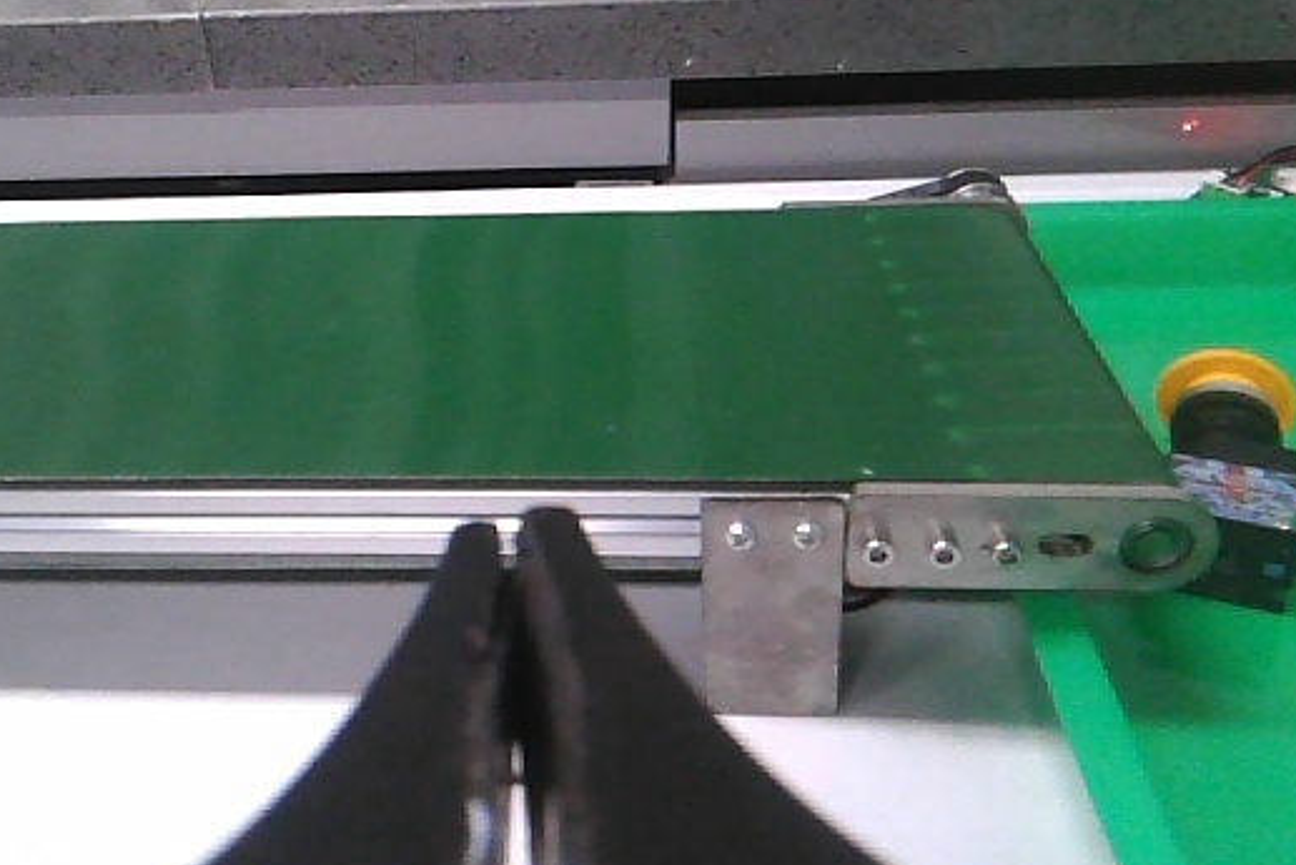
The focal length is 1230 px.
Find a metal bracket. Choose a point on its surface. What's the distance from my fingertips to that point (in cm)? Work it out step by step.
Where the fingertips would meet: at (535, 610), depth: about 11.7 cm
Metal bracket: at (773, 600), depth: about 30.2 cm
Forward = object depth - fingertip depth = 30.2 - 11.7 = 18.5 cm
Right of the fingertips: about 6.3 cm
Down from the fingertips: about 4.8 cm
Straight-line distance = sqrt(forward^2 + right^2 + down^2) = sqrt(18.5^2 + 6.3^2 + 4.8^2) = 20.1 cm
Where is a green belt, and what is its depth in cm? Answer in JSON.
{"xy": [334, 349], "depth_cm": 35.6}
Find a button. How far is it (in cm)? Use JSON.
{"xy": [1229, 440], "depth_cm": 35.5}
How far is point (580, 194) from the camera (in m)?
0.612
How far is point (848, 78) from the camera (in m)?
0.600
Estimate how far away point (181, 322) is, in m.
0.376
